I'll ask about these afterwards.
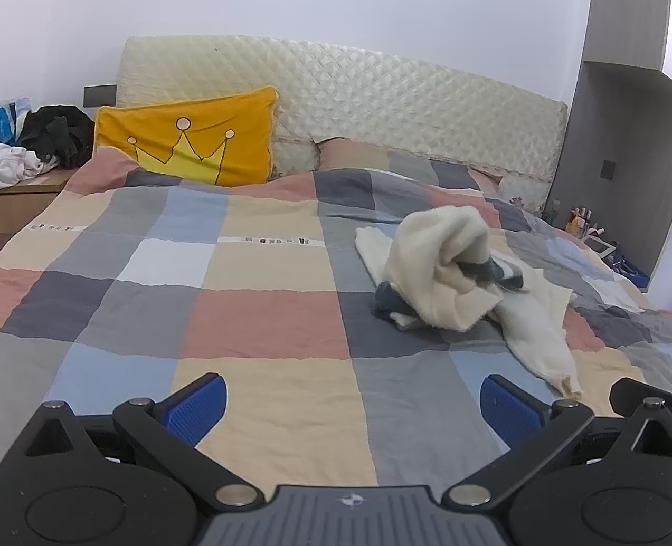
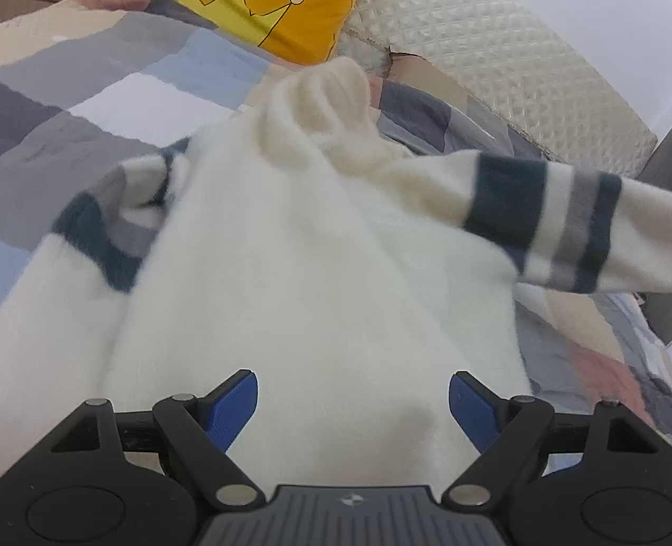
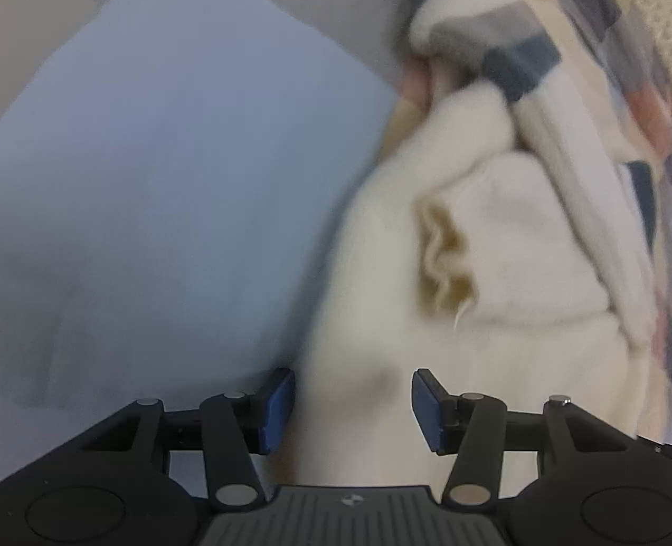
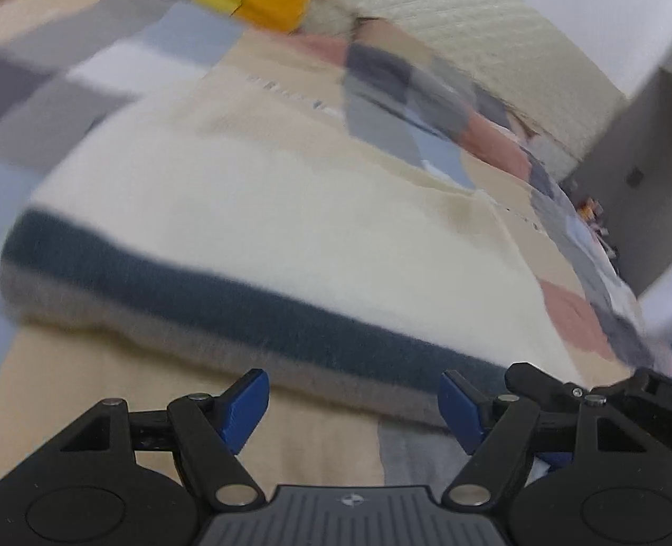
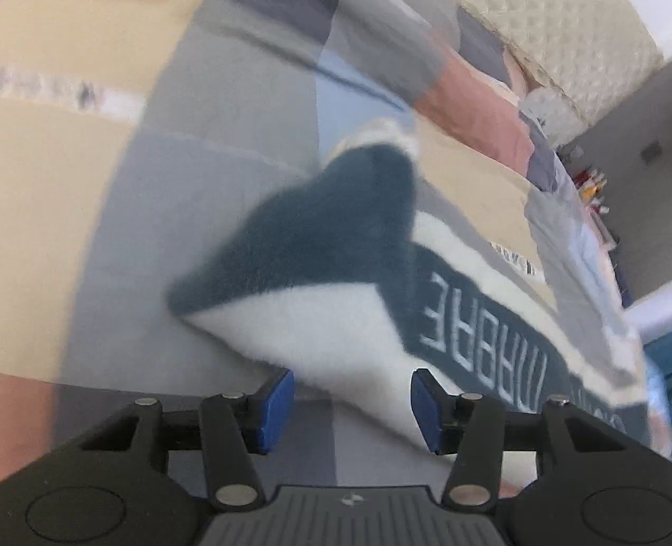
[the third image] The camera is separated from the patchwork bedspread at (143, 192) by fourteen centimetres.
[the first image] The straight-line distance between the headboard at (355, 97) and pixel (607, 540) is one hundred forty-seven centimetres.
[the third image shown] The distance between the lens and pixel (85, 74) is thirteen centimetres.
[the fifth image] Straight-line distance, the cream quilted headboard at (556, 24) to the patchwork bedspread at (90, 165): ninety-seven centimetres.
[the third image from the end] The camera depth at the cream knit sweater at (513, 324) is twenty-two centimetres.
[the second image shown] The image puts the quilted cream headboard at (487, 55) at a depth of one hundred one centimetres.
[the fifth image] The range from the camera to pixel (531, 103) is eighty-seven centimetres.
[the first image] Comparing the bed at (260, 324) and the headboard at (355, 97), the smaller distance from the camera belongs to the bed.
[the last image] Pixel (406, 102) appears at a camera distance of fifty centimetres.
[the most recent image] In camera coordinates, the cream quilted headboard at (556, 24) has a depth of sixty-nine centimetres.
